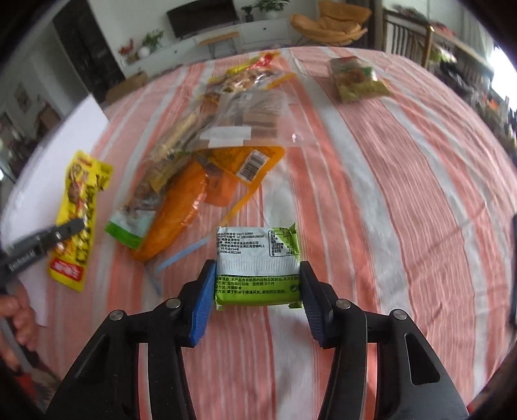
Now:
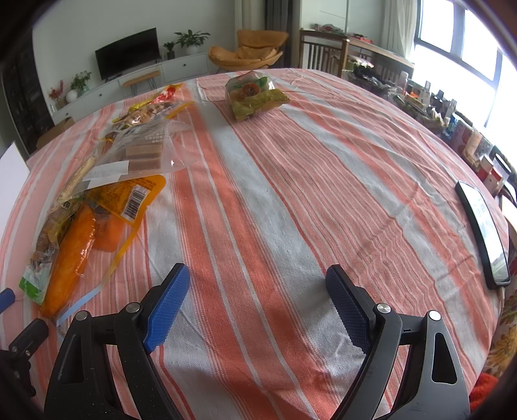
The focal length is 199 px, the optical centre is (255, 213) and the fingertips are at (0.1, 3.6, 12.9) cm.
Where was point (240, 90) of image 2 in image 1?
[347, 76]
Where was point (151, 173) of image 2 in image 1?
[273, 143]
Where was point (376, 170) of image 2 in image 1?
[454, 180]
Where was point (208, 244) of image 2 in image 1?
[319, 215]
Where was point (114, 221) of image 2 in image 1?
[227, 179]
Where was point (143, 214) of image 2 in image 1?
[262, 178]
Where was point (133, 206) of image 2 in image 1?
[251, 169]
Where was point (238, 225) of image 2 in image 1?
[345, 204]
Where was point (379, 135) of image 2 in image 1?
[462, 145]
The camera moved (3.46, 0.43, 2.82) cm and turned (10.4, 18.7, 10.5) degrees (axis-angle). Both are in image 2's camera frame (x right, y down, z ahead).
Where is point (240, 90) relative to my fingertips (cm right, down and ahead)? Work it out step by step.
Match in image 1: (347, 76)
Lens distortion: too large to triangulate
Depth ~ 21.8 cm
Right of the camera ~ -1.9 cm
Down from the camera ~ -15.6 cm
From the fingertips = (right, down, depth) - fingertips = (-1.9, -15.6, 21.8) - (0.1, 3.6, 12.9) = (-2.0, -19.2, 8.9) cm
Is that point where the fingertips would close? no
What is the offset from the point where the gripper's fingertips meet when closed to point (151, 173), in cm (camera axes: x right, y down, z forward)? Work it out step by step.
Match in image 1: (273, 143)
Lens distortion: too large to triangulate
Depth ~ 14.2 cm
Right of the camera ~ -8.4 cm
Down from the camera ~ -3.3 cm
From the fingertips = (right, down, depth) - fingertips = (-8.4, -3.3, 14.2) - (0.1, 3.6, 12.9) = (-8.5, -6.9, 1.3) cm
Is that point where the fingertips would close? no
